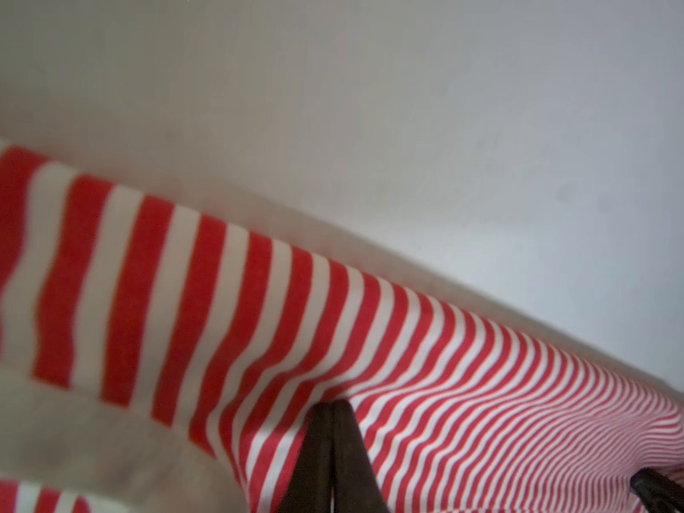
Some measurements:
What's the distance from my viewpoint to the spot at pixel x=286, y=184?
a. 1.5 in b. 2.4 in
b
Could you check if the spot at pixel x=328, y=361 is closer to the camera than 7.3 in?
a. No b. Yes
b
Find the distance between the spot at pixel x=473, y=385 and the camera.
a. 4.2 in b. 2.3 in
a
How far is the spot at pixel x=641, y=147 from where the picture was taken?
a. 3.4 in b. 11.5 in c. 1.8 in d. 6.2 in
a
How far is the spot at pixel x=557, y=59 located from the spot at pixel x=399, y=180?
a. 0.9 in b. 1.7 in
b
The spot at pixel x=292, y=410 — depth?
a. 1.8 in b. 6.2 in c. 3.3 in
c
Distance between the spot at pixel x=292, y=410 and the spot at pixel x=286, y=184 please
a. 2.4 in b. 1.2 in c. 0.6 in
a
